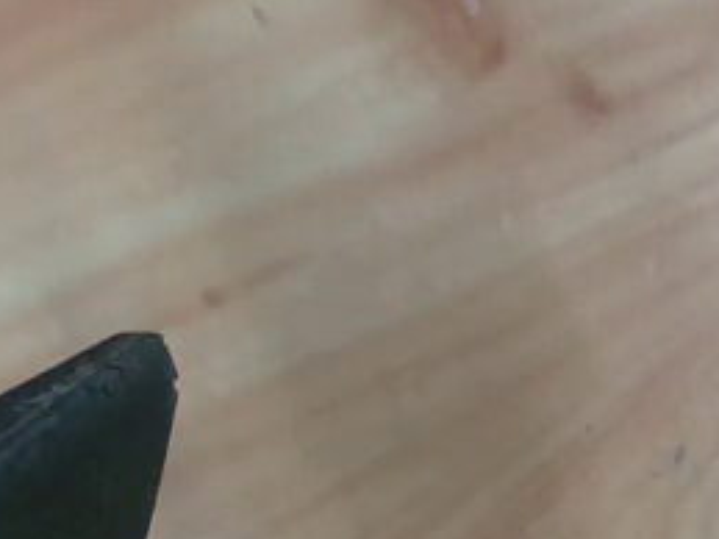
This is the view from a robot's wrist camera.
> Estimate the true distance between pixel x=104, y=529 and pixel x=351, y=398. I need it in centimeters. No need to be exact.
9 centimeters
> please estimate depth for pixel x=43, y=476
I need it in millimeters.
116 millimeters
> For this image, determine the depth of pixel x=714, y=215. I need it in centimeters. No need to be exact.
21 centimeters
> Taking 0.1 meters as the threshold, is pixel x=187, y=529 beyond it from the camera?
Yes
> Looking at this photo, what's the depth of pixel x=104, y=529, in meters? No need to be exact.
0.13 meters
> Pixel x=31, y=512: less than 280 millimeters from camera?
Yes
